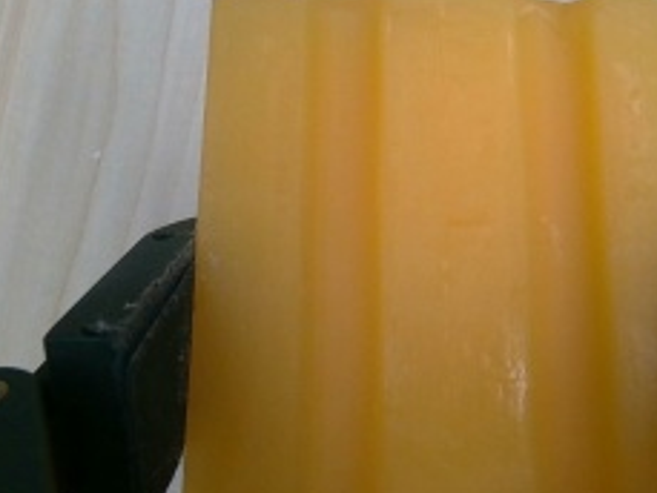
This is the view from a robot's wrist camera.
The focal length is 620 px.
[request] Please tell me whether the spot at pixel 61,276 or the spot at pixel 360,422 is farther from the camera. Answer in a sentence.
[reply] Between the spot at pixel 360,422 and the spot at pixel 61,276, the one that lies farther from the camera is the spot at pixel 61,276.
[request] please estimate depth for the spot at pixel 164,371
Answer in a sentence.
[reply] In camera coordinates, the spot at pixel 164,371 has a depth of 7.7 centimeters.
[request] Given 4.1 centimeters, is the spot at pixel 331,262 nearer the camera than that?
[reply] No.
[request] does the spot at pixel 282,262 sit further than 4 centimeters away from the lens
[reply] Yes.
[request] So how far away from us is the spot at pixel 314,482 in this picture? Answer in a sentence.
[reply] Relative to the camera, the spot at pixel 314,482 sits at a depth of 7.7 centimeters.
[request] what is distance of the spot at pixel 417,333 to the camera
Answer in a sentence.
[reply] The spot at pixel 417,333 has a depth from the camera of 7.6 centimeters.
